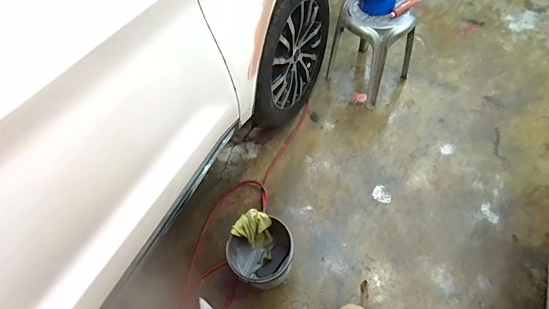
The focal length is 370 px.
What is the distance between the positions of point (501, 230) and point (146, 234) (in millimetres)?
1420

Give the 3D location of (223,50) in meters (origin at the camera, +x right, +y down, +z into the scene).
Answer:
(-0.147, -0.301, 1.063)

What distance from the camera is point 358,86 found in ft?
6.509

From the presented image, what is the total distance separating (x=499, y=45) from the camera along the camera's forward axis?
210.2cm

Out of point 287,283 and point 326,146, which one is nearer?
point 287,283

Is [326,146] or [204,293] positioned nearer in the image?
[204,293]

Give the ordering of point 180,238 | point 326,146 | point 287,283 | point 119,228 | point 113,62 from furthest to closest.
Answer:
point 326,146, point 180,238, point 287,283, point 119,228, point 113,62

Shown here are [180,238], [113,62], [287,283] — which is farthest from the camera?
[180,238]

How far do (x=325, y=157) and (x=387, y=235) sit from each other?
19.08 inches

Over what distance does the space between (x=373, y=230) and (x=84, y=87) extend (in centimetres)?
120.6

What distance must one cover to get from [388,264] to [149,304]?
960mm

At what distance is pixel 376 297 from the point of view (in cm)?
143.5

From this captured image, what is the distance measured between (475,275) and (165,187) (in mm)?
1208

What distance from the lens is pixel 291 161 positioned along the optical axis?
175.2cm

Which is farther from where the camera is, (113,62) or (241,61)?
(241,61)

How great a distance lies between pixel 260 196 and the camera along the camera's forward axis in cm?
167.4

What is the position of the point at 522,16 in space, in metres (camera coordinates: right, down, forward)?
(1.648, -0.915, 2.320)

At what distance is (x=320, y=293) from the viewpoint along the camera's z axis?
1459 mm

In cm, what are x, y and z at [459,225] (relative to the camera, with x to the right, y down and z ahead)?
(78.2, 30.0, 154.5)

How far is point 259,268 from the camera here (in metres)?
1.396

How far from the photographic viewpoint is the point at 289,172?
172.8cm

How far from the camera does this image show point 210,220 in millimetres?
1673

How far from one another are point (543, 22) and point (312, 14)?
175.6 cm
